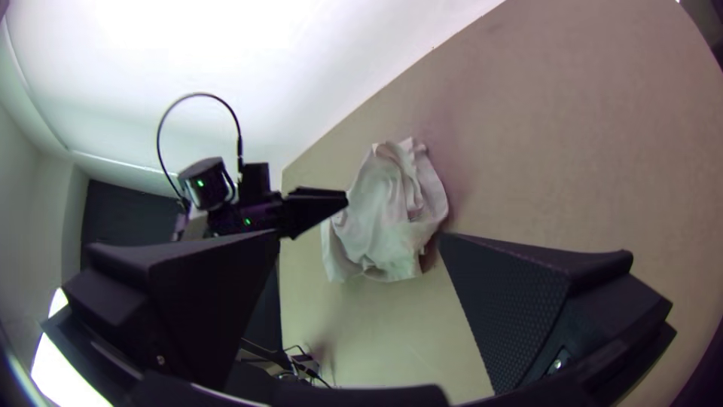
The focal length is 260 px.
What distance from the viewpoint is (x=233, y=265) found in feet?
0.234

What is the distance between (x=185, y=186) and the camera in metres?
0.292

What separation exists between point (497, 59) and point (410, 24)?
0.593ft

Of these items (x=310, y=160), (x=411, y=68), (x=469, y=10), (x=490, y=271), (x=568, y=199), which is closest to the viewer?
(x=490, y=271)

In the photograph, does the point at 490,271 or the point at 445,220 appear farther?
the point at 445,220

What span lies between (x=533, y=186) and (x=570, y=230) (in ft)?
0.233

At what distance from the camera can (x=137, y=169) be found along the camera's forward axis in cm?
98.3

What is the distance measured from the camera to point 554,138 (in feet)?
0.781

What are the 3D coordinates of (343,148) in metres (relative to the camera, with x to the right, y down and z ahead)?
(-0.043, -0.058, 0.641)

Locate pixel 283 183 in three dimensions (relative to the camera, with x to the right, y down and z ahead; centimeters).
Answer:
(-30.2, 4.5, 99.1)

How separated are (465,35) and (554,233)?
33.4 centimetres

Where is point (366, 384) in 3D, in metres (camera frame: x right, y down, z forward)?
(0.013, 0.442, 0.405)

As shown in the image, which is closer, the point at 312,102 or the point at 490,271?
the point at 490,271

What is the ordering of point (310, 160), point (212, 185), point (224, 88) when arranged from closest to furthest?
1. point (212, 185)
2. point (224, 88)
3. point (310, 160)

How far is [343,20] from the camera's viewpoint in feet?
1.347

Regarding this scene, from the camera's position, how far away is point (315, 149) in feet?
2.579

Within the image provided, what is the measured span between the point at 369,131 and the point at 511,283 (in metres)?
0.515

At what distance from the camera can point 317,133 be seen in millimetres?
785

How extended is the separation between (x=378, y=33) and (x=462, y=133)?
9.73 inches

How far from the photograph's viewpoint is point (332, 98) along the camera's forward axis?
629 mm

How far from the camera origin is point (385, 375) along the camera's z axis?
14.72 inches

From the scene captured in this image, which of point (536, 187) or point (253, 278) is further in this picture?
point (536, 187)

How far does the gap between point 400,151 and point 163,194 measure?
1736 millimetres
